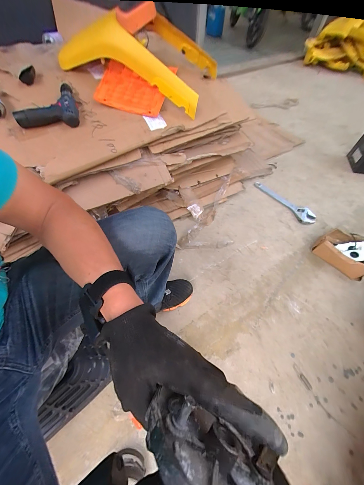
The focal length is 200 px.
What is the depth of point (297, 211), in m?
0.98
